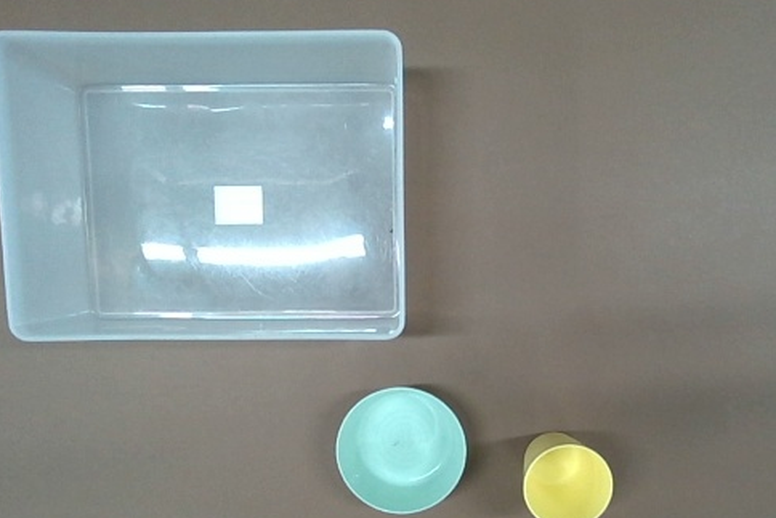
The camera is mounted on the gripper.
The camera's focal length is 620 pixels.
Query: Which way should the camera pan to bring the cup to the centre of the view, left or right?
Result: right
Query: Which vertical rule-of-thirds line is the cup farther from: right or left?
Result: left
